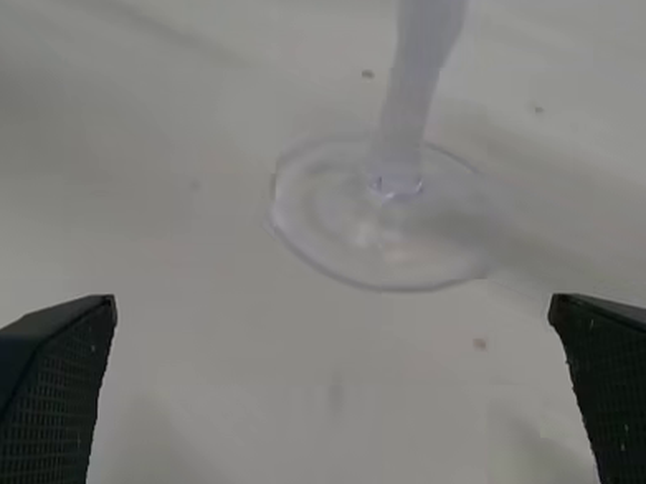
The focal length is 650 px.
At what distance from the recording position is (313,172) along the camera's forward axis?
0.20 m

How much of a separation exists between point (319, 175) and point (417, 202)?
0.03 m

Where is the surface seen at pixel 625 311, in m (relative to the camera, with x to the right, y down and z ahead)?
(0.041, 0.010, 0.092)

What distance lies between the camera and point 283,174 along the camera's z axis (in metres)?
0.20

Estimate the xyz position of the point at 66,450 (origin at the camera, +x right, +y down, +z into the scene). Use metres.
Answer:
(-0.031, 0.025, 0.075)

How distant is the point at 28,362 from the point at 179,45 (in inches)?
8.53

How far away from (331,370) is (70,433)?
79 mm

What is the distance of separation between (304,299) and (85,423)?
89mm

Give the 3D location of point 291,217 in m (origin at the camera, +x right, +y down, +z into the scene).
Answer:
(-0.009, -0.007, 0.189)

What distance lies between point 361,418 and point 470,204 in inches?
3.45

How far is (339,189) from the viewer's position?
19.9 centimetres

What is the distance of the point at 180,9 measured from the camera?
0.943 feet

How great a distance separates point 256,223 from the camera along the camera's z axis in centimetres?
18.7

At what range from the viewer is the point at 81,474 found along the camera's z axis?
0.266 feet

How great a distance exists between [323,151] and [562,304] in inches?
4.74

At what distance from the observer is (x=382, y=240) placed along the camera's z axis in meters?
0.18

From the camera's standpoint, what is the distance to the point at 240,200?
19.3cm

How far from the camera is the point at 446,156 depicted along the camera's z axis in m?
0.21
